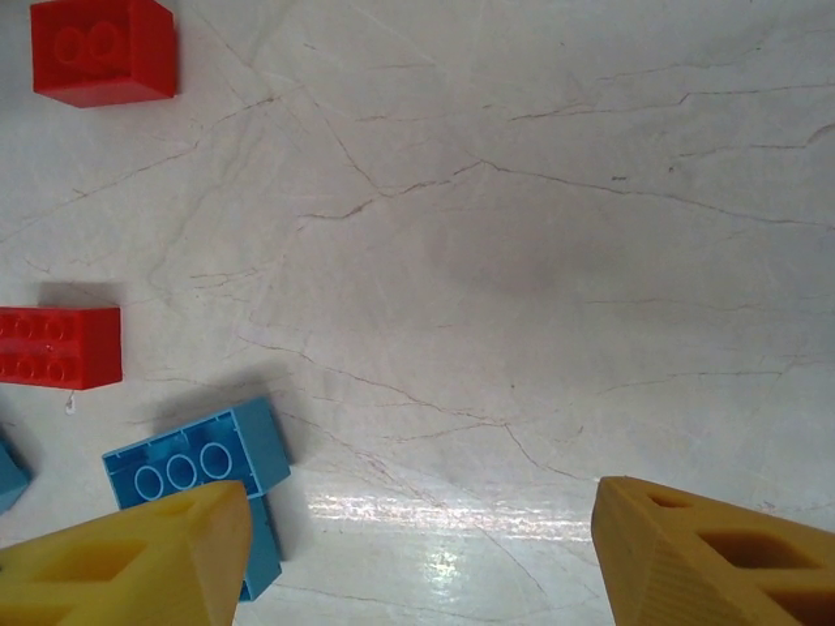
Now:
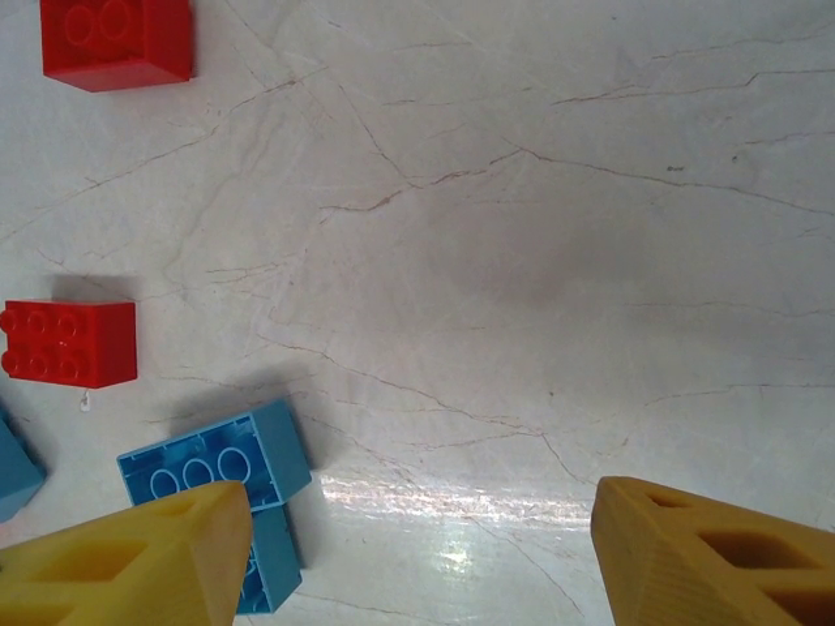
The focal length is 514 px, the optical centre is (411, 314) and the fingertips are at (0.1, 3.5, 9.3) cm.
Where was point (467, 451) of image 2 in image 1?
[436, 442]
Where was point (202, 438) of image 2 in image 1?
[185, 435]
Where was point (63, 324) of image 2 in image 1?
[50, 328]
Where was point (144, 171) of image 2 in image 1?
[129, 182]
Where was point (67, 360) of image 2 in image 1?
[53, 363]
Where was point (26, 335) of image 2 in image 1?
[13, 340]
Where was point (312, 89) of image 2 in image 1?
[289, 106]
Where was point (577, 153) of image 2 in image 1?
[532, 164]
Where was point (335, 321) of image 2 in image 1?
[312, 322]
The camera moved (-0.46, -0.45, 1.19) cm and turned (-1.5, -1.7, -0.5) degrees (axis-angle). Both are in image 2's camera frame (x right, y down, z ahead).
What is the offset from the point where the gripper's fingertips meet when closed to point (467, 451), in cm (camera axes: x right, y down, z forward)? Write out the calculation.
Match in image 1: (436, 442)
Lens distortion: small
With the camera's turn undone = (436, 442) rotated by (1.5, 1.7, 0.5) degrees = (450, 428)
Shift in y = 428 - 451 = -23 px
Pixels from centre = 428 - 314 = 114 px
Depth = (focal length * move down - pixels from centre * move ahead) / shift = (514 * (-0.45) - 114 * 1.19) / (-23) = (-231.3 - 135.66) / (-23) = -366.96 / (-23) = 16.0 cm
Right of the camera = (x - centre x) * depth / focal length = (467 - 411) * 16.0 / 514 = 1.7 cm
Down from the camera = (y - centre y) * depth / focal length = (451 - 314) * 16.0 / 514 = 4.3 cm
Offset = (right, down, depth) - fingertips = (1.7, 4.3, 16.0) - (0.1, 3.5, 9.3) = (1.6, 0.8, 6.7) cm
Between the fingers? no
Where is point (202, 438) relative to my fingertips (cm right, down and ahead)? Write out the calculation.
Match in image 1: (185, 435)
Lens distortion: small
With the camera's turn undone = (185, 435) rotated by (1.5, 1.7, 0.5) degrees = (203, 418)
Shift in y = 418 - 438 = -20 px
Pixels from centre = 418 - 314 = 104 px
Depth = (focal length * move down - pixels from centre * move ahead) / shift = (514 * (-0.45) - 104 * 1.19) / (-20) = (-231.3 - 123.76) / (-20) = -355.06 / (-20) = 17.8 cm
Right of the camera = (x - centre x) * depth / focal length = (202 - 411) * 17.8 / 514 = -7.2 cm
Down from the camera = (y - centre y) * depth / focal length = (438 - 314) * 17.8 / 514 = 4.3 cm
Offset = (right, down, depth) - fingertips = (-7.2, 4.3, 17.8) - (0.1, 3.5, 9.3) = (-7.3, 0.8, 8.5) cm
Between the fingers? no
